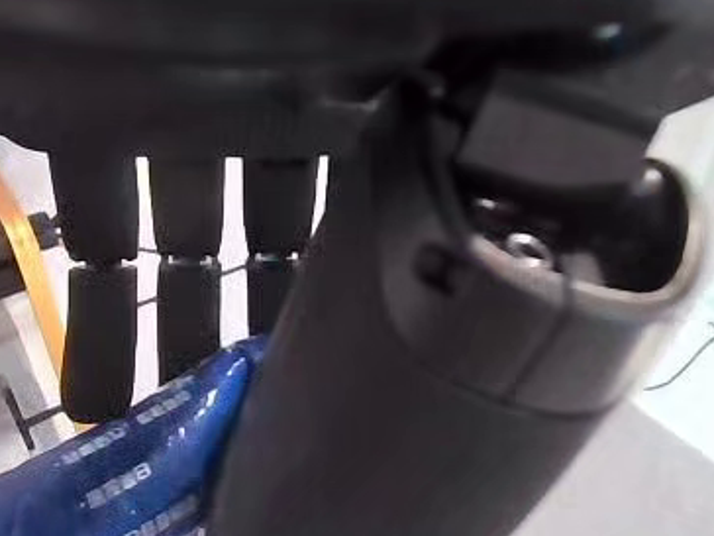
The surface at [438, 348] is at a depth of 57 millimetres.
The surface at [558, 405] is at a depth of 59 millimetres.
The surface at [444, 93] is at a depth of 58 millimetres.
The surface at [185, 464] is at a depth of 89 millimetres.
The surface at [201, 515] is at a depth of 90 millimetres.
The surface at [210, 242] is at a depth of 134 millimetres.
